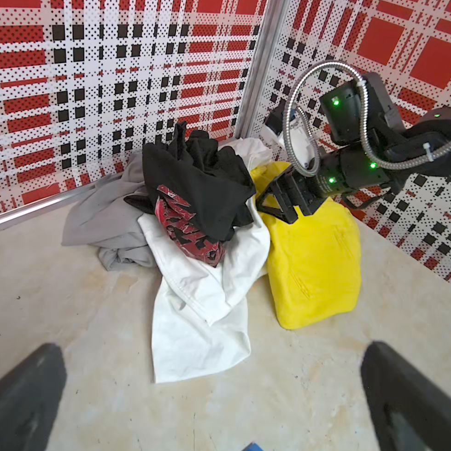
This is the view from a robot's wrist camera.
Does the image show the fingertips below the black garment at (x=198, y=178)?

yes

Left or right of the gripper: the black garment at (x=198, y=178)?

left

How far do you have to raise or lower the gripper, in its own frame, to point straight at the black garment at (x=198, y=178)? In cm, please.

10 cm down

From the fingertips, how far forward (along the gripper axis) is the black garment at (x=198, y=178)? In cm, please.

32 cm

